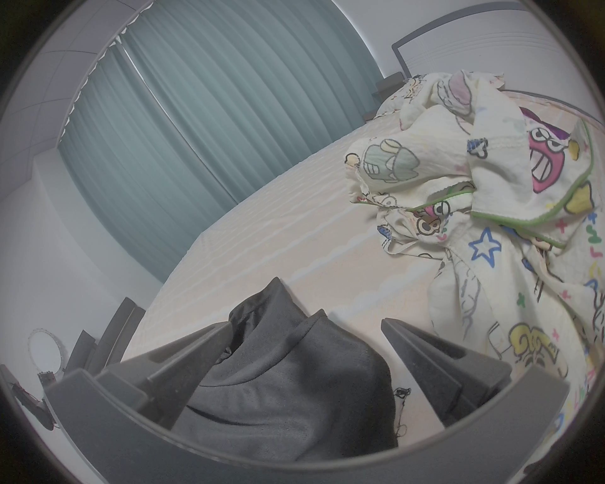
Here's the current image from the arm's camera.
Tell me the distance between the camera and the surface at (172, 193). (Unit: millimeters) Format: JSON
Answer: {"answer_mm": 1280}
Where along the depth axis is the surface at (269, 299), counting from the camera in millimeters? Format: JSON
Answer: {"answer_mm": 183}
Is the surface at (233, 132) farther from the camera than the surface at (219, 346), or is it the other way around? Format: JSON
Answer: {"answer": "surface at (233, 132)"}
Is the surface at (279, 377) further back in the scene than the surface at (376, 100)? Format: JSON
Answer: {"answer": false}
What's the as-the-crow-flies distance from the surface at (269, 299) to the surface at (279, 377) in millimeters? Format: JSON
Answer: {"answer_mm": 91}
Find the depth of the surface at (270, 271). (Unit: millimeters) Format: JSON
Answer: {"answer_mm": 252}
